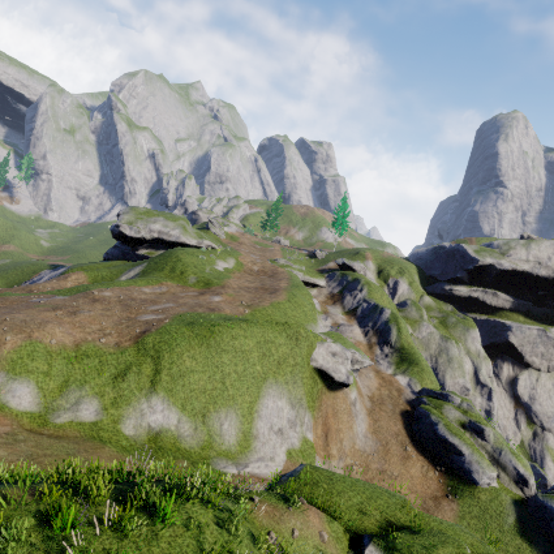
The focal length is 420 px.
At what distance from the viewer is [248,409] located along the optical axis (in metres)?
25.4

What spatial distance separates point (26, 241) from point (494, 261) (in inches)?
3170

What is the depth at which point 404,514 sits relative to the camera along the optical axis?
16.9 meters

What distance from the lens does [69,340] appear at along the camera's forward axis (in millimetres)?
24316

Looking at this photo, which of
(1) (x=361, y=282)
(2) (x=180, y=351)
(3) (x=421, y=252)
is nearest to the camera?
(2) (x=180, y=351)

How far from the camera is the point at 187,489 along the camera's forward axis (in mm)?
11909

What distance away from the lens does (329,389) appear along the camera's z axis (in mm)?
29238

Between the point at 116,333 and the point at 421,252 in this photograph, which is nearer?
the point at 116,333

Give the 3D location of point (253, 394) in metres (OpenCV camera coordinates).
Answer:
(-1.40, 6.92, 26.00)

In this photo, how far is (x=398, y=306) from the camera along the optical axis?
2228 inches

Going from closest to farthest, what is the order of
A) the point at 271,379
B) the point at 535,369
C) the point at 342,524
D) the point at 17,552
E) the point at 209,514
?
the point at 17,552 < the point at 209,514 < the point at 342,524 < the point at 271,379 < the point at 535,369

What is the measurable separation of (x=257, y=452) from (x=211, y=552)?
14.0 m

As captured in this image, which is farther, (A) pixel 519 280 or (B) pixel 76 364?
(A) pixel 519 280

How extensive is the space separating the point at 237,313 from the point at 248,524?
792 inches

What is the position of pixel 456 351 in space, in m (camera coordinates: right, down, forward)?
(21.21, 8.52, 50.23)

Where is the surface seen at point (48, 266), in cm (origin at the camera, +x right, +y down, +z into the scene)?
(-3308, -175, 6087)

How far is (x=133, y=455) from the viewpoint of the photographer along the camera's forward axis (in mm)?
20508

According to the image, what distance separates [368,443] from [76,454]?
18.6m

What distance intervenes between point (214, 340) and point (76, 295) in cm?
1278

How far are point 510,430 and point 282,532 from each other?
50.2m

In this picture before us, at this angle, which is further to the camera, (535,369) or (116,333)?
(535,369)

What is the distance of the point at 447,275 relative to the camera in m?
62.8

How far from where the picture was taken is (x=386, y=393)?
3474 centimetres
